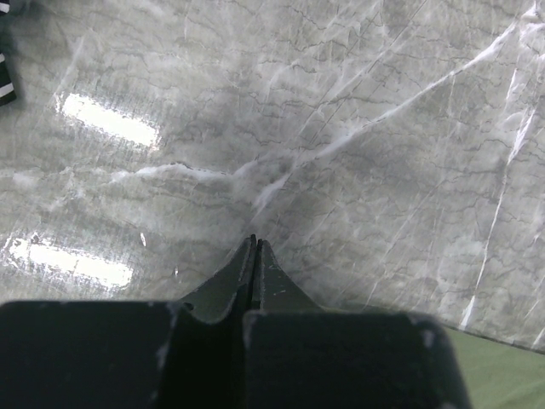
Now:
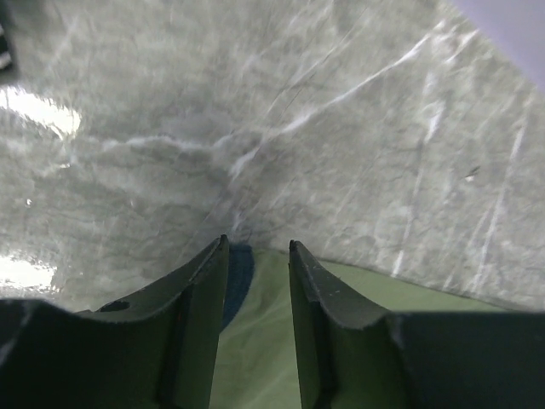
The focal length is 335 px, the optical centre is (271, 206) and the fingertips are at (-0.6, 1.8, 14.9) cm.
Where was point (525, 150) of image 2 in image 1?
out of view
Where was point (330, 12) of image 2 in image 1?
[379, 8]
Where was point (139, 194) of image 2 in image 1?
[151, 230]
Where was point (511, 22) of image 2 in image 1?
out of view
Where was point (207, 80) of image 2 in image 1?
[227, 99]
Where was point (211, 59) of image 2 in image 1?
[232, 74]
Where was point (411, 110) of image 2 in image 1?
[488, 122]
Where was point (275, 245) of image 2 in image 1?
[310, 288]
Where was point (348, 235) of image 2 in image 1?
[402, 277]
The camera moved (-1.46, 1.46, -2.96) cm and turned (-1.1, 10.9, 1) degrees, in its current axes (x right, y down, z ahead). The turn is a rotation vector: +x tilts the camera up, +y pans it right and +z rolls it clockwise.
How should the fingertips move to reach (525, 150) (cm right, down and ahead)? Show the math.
Same point in image 1: out of view, so can't triangulate
Depth by eye ≈ 28.2 cm
Right of the camera ≈ 21.8 cm
Down from the camera ≈ -4.8 cm
From the fingertips = (right, down, depth) - fingertips = (21.8, -4.8, 28.2) - (-0.6, 1.8, 14.9) = (22.4, -6.6, 13.3) cm
Between the fingers? no
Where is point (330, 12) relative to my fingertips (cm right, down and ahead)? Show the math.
Same point in image 1: (379, 8)
Lens distortion: small
With the camera's turn undone = (379, 8) rotated by (1.1, -10.9, -1) degrees = (309, 6)
Parallax in x = 309 - 330 = -21 px
Pixels from centre = 309 - 271 = 38 px
Depth = (focal length * move right - pixels from centre * move ahead) / parallax = (335 * (-1.46) - 38 * (-2.96)) / (-21) = (-489.1 - (-112.48)) / (-21) = -376.62 / (-21) = 17.9 cm
Right of the camera ≈ 3.2 cm
Down from the camera ≈ -10.5 cm
From the fingertips = (right, down, depth) - fingertips = (3.2, -10.5, 17.9) - (-0.6, 1.8, 14.9) = (3.8, -12.3, 3.0) cm
Between the fingers? no
